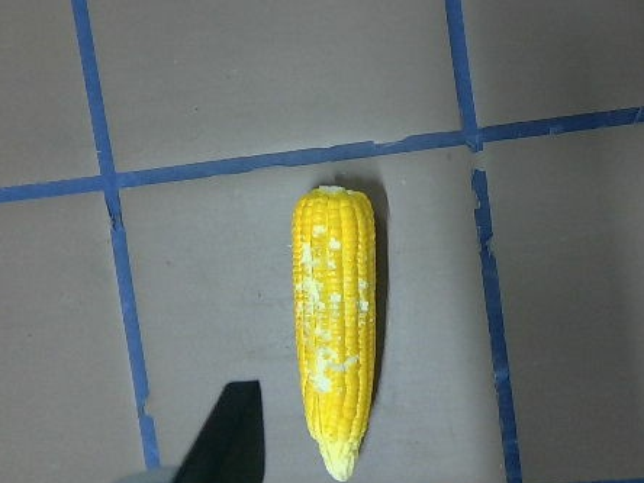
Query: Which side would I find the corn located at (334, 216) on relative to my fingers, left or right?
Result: Left.
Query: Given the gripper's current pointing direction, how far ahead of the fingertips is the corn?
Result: 23 cm.
